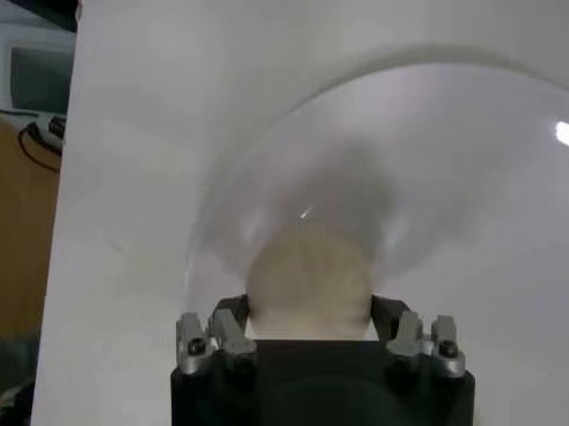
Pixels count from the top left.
What's the z-distance of pixel 182,176 from the camera? Give it in inches.
10.4 inches.
Let me know the depth of pixel 405,119. Give it in inches.
9.5 inches.
Please report the distance between the lens and pixel 401,284. Give it in inches.
9.9 inches.
How far off is pixel 490,367 from whoever took this picture? Give it in inches.
9.8 inches.
For pixel 450,117 and pixel 12,56, whose distance to the camera is larger?
Pixel 12,56.
Looking at this photo, what's the depth of pixel 484,45? Give it in inches.
10.0 inches.
